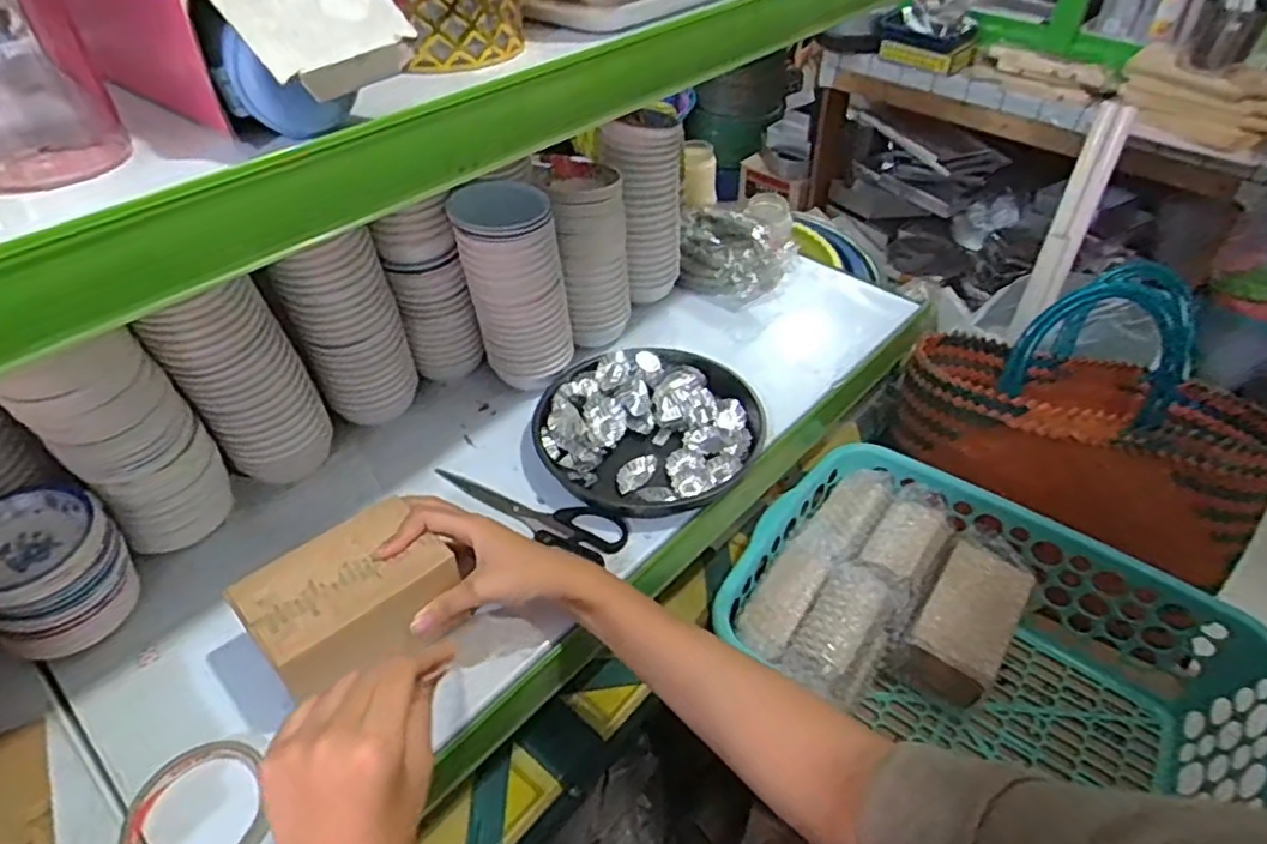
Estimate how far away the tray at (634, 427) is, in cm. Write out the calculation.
Edges: (529, 427), (765, 427)
Physical size ~ 22.8 cm
Apparent size = 765 - 529 = 236 px
Focal length ~ 730 px
Depth = focal length * physical size / apparent size = 730 * 22.8 / 236 = 70.5 cm
